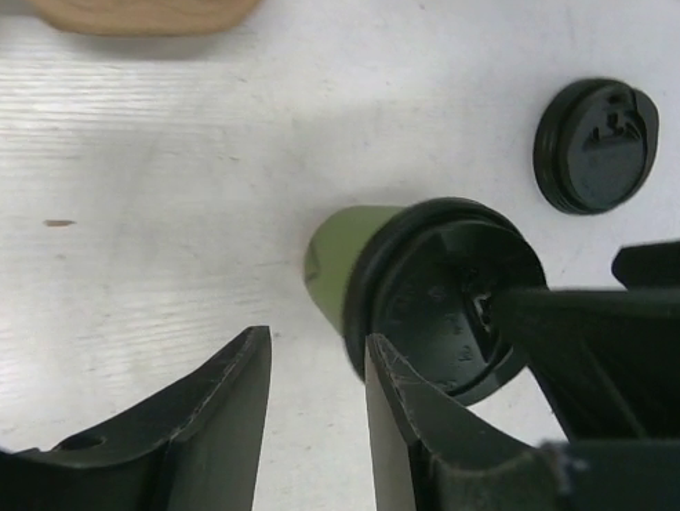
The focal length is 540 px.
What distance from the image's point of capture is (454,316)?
21.5 centimetres

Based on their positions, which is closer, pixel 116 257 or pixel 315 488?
pixel 116 257

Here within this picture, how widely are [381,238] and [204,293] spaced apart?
0.407ft

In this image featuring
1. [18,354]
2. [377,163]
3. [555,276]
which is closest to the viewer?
[18,354]

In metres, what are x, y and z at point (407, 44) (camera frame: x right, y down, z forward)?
(0.038, -0.117, 0.309)

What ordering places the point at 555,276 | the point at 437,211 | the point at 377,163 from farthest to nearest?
1. the point at 555,276
2. the point at 377,163
3. the point at 437,211

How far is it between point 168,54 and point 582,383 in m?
0.229

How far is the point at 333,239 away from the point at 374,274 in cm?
7.3

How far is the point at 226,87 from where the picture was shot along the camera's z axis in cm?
27.6

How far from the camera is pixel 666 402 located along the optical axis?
13.7 cm

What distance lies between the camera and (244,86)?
27.9 cm

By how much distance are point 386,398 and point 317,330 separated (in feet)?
0.752

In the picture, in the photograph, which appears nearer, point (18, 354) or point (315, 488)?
point (18, 354)

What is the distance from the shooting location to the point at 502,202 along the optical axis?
13.97 inches

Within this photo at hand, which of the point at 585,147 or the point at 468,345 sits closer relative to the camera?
the point at 468,345

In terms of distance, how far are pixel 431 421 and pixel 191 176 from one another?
22.4 centimetres

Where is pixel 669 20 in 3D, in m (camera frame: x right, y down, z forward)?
(0.226, -0.161, 0.379)

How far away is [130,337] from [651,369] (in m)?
0.238

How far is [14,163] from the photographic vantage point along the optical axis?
0.246m

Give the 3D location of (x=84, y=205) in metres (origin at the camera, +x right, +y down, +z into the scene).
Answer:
(-0.123, -0.024, 0.261)

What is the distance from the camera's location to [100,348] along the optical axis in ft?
0.905

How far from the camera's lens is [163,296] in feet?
0.929

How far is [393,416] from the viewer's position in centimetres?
8.6
